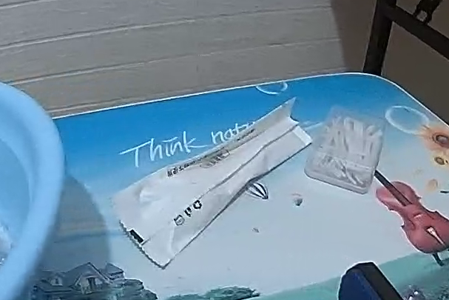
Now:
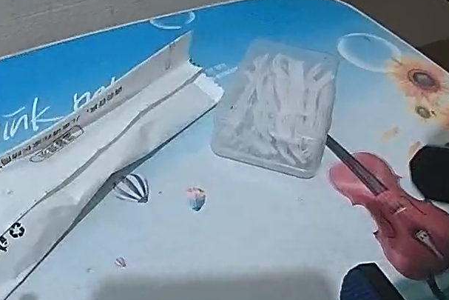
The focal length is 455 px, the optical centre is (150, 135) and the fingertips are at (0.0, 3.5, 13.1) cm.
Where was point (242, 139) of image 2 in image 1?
[325, 167]
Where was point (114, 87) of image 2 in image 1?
[248, 129]
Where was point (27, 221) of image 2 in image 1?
[204, 200]
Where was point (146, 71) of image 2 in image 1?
[266, 121]
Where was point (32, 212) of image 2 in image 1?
[207, 195]
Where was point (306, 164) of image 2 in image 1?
[363, 184]
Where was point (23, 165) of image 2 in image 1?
[197, 168]
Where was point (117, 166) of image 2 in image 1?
[252, 176]
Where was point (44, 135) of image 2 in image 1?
[208, 153]
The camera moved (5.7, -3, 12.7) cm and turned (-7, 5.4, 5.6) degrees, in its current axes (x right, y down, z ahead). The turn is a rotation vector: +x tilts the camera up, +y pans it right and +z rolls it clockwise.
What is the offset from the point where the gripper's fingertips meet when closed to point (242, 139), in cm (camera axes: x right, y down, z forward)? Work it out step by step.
In image 1: (325, 167)
Lens distortion: large, but it has little effect on this depth
Corrected for the turn = (325, 167) rotated by (7, -5.4, -5.6) degrees = (277, 97)
Parallax in y = 97 - 139 = -42 px
Pixels from centre = 97 - 135 = -38 px
Depth = (focal length * move down - pixels from centre * move ahead) / parallax = (455 * (-3) - (-38) * 12.7) / (-42) = (-1365 - (-482.6)) / (-42) = -882.4 / (-42) = 21.0 cm
Right of the camera = (x - centre x) * depth / focal length = (242 - 150) * 21.0 / 455 = 4.2 cm
Down from the camera = (y - centre y) * depth / focal length = (139 - 135) * 21.0 / 455 = 0.2 cm
Offset = (right, down, depth) - fingertips = (4.2, 0.2, 21.0) - (0.0, 3.5, 13.1) = (4.2, -3.3, 7.9) cm
Between the fingers? no
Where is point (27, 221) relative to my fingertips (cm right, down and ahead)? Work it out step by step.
In image 1: (204, 200)
Lens distortion: small
Corrected for the turn = (204, 200) rotated by (7, -5.4, -5.6) degrees = (164, 140)
Parallax in x = 164 - 27 = 137 px
Pixels from centre = 164 - 150 = 14 px
Depth = (focal length * move right - pixels from centre * move ahead) / parallax = (455 * 5.7 - 14 * 12.7) / 137 = (2593.5 - 177.8) / 137 = 2415.7 / 137 = 17.6 cm
Right of the camera ≈ -4.9 cm
Down from the camera ≈ 3.4 cm
Offset = (right, down, depth) - fingertips = (-4.9, 3.4, 17.6) - (0.0, 3.5, 13.1) = (-4.9, -0.1, 4.5) cm
Between the fingers? no
